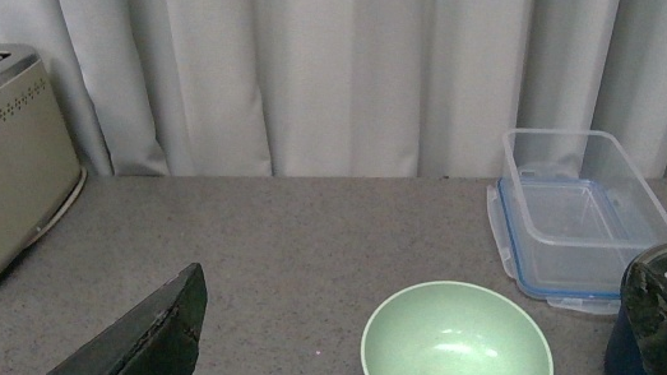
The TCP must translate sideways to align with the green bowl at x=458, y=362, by 6.8cm right.
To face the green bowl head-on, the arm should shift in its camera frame down.
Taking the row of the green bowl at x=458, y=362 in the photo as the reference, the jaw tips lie above it.
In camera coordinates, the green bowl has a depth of 41.0cm.
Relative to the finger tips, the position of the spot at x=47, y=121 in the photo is higher.
